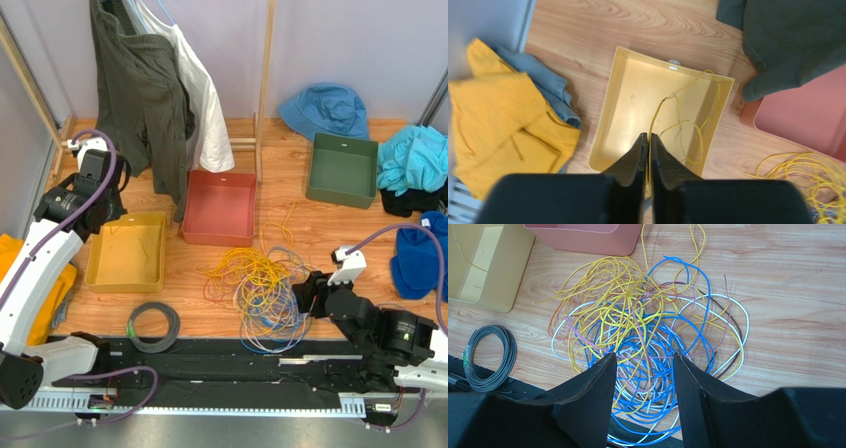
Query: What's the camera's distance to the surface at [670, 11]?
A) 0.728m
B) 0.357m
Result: B
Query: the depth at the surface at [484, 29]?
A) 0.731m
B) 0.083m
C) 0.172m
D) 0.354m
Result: D
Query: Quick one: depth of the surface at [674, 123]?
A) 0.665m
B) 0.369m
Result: B
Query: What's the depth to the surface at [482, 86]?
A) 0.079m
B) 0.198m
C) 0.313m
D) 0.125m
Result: C
